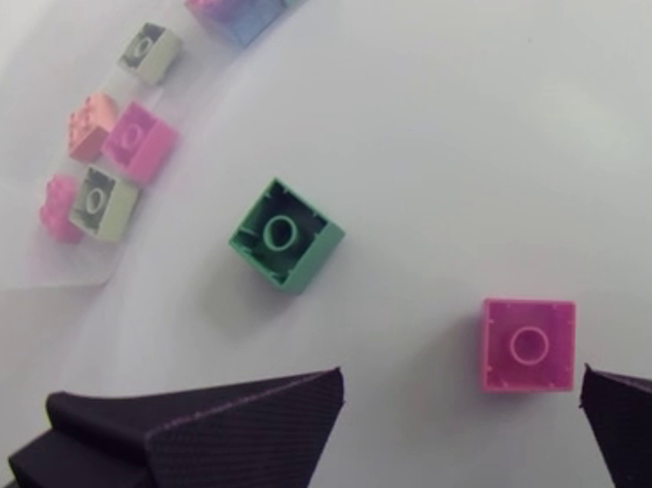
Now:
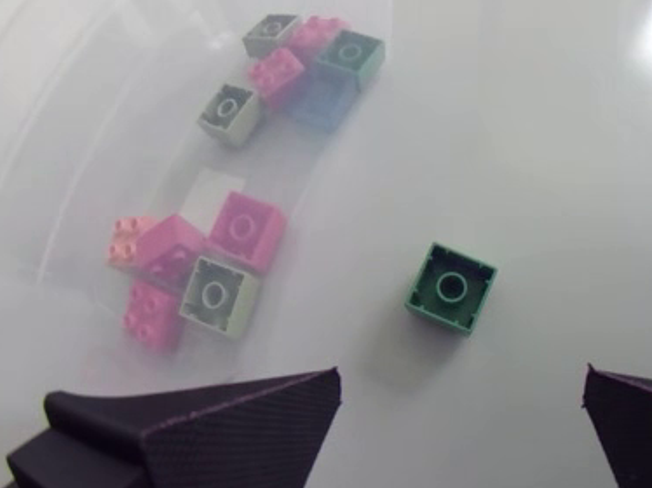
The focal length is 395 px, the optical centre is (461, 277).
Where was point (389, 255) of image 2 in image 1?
[253, 184]
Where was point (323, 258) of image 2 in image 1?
[197, 177]
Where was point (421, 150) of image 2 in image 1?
[326, 71]
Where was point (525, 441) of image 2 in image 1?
[337, 436]
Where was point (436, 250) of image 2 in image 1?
[275, 188]
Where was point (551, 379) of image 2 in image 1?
[384, 375]
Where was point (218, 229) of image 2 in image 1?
[115, 134]
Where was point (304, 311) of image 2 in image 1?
[168, 229]
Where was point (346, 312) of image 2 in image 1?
[199, 239]
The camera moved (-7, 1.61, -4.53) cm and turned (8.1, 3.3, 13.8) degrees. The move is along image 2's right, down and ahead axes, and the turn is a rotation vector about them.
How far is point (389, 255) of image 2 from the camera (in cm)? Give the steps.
Same point in image 1: (253, 184)
Lens distortion: too large to triangulate
Depth ≈ 19.8 cm
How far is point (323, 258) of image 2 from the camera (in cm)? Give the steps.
Same point in image 1: (197, 177)
Lens distortion: too large to triangulate
Depth ≈ 19.6 cm
